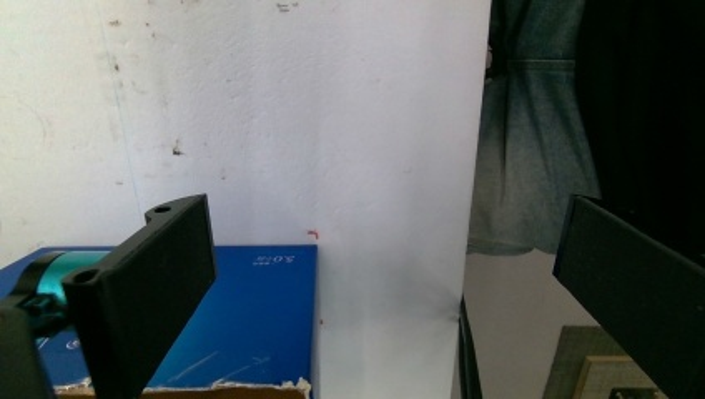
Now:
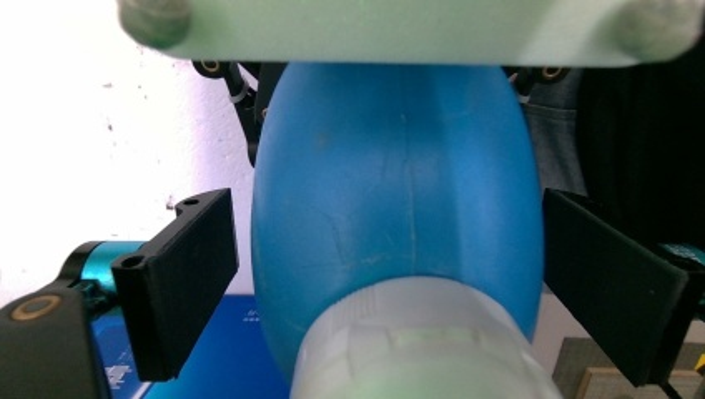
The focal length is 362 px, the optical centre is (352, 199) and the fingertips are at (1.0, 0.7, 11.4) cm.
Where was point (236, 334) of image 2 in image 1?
[248, 276]
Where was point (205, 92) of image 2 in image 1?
[214, 29]
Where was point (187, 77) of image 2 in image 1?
[195, 14]
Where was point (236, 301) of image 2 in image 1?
[245, 251]
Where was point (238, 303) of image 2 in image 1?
[247, 251]
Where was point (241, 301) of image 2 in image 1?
[249, 250]
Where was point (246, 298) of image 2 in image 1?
[254, 247]
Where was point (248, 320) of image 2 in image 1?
[258, 263]
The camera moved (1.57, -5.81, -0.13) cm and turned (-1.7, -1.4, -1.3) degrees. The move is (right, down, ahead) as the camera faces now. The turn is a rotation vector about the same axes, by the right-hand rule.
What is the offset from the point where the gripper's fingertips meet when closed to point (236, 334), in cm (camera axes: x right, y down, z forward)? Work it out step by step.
In image 1: (248, 276)
Lens distortion: small
Without the rotation = (248, 276) rotated by (1.7, 1.4, 1.3) degrees = (257, 262)
Shift in y = 262 − 334 = -72 px
Pixels from centre = 262 − 199 = 63 px
Depth = (focal length × move down − pixels from centre × move ahead) ÷ shift = (362 × (-5.81) − 63 × (-0.13)) ÷ (-72) = (-2103.22 − (-8.19)) ÷ (-72) = -2095.03 ÷ (-72) = 29.1 cm
Right of the camera = (x − centre x) × depth ÷ focal length = (236 − 352) × 29.1 ÷ 362 = -9.3 cm
Down from the camera = (y − centre y) × depth ÷ focal length = (334 − 199) × 29.1 ÷ 362 = 10.9 cm
From the fingertips = (right, down, depth) − fingertips = (-9.3, 10.9, 29.1) − (1.0, 0.7, 11.4) = (-10.3, 10.2, 17.7) cm
Is that point where the fingertips would close? no
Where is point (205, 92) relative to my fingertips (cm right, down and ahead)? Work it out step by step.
In image 1: (214, 29)
Lens distortion: small
Without the rotation = (214, 29) rotated by (1.7, 1.4, 1.3) degrees = (226, 14)
Shift in y = 14 − 92 = -78 px
Pixels from centre = 14 − 199 = -185 px
Depth = (focal length × move down − pixels from centre × move ahead) ÷ shift = (362 × (-5.81) − (-185) × (-0.13)) ÷ (-78) = (-2103.22 − 24.05) ÷ (-78) = -2127.27 ÷ (-78) = 27.3 cm
Right of the camera = (x − centre x) × depth ÷ focal length = (205 − 352) × 27.3 ÷ 362 = -11.1 cm
Down from the camera = (y − centre y) × depth ÷ focal length = (92 − 199) × 27.3 ÷ 362 = -8.1 cm
From the fingertips = (right, down, depth) − fingertips = (-11.1, -8.1, 27.3) − (1.0, 0.7, 11.4) = (-12.1, -8.8, 15.9) cm
Is that point where the fingertips would close? no
